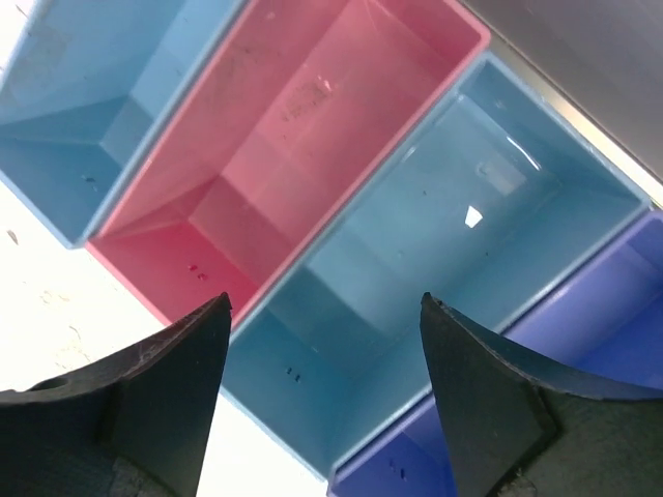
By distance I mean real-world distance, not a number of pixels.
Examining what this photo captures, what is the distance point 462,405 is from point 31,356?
332 mm

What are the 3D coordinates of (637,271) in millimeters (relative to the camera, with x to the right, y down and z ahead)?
(151, 11, 197)

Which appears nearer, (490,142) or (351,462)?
(351,462)

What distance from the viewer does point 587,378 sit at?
75 mm

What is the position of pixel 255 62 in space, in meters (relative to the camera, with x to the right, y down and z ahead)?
(-0.032, -0.080, 0.172)

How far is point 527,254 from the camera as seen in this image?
0.562ft

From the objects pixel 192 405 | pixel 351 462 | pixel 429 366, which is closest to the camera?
pixel 192 405

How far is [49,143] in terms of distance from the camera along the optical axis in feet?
0.701

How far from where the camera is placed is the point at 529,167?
0.644 ft

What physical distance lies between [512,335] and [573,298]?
86 mm

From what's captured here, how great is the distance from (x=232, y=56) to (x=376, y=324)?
154 mm

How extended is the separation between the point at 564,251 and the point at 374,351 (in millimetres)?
122

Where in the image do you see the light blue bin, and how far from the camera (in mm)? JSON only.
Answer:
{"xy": [445, 239], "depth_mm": 215}

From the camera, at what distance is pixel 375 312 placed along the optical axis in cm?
23.1

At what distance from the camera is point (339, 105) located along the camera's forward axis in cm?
21.1

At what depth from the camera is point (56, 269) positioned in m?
0.281

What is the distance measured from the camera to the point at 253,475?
0.281 meters

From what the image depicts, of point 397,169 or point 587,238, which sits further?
point 397,169
